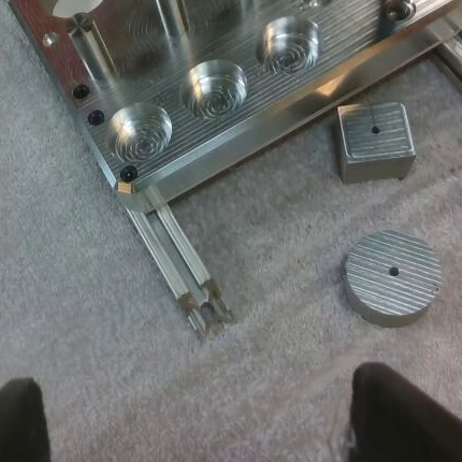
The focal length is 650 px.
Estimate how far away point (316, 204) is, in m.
0.414
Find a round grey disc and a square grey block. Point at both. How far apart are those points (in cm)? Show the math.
Round grey disc: pixel (393, 282), depth: about 36.0 cm
Square grey block: pixel (375, 136), depth: about 39.2 cm
Difference across the image: about 8.3 cm
Depth difference = 39.2 - 36.0 = 3.2 cm
Straight-line distance = sqrt(difference across the image^2 + depth difference^2) = sqrt(8.3^2 + 3.2^2) = 8.9 cm
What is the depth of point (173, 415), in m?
0.382
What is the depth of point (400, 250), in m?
0.365
